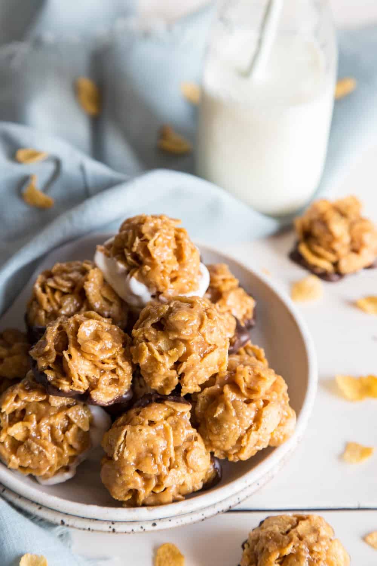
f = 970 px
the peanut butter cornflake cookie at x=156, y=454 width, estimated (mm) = 42
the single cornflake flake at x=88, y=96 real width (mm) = 14
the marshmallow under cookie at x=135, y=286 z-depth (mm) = 418
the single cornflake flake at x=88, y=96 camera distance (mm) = 608
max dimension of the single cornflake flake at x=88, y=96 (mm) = 27
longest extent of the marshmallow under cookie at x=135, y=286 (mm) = 49
